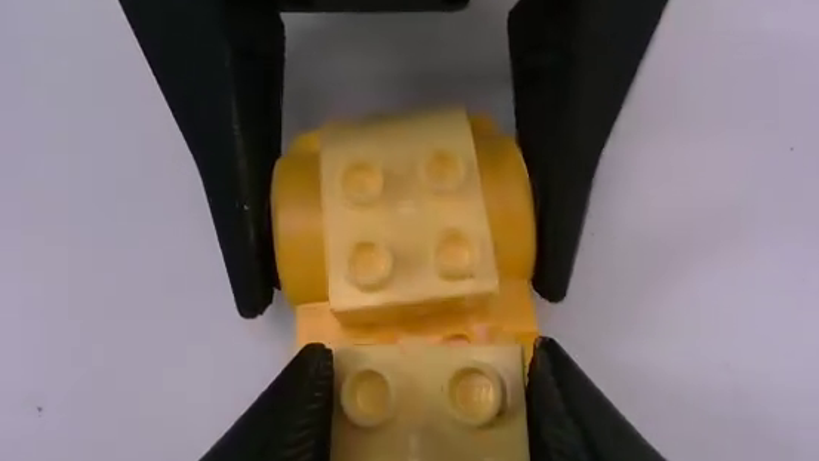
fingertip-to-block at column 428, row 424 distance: 8 mm
